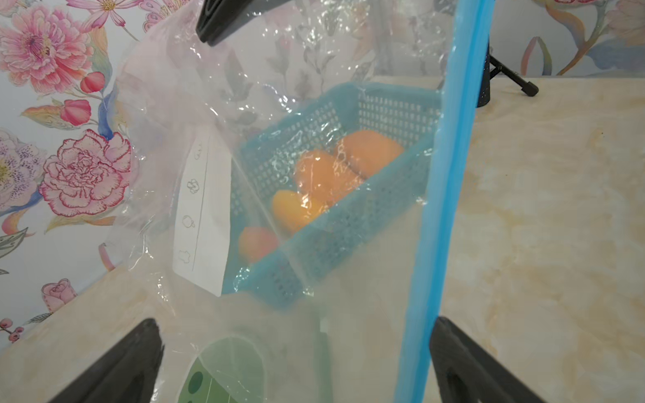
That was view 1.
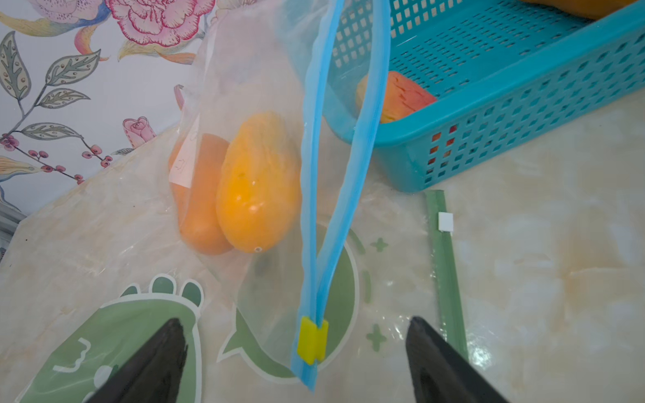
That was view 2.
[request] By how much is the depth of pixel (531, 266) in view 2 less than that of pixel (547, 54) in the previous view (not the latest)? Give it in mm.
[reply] 377mm
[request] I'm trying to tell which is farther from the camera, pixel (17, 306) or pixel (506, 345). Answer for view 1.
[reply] pixel (17, 306)
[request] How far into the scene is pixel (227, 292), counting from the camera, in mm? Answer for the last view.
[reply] 237mm
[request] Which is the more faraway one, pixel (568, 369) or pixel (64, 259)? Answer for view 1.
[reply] pixel (64, 259)
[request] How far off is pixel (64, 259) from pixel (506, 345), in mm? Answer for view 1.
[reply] 645mm
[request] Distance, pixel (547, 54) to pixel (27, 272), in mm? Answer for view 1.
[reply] 1016mm
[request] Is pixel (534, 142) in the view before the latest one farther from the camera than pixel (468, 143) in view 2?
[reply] yep
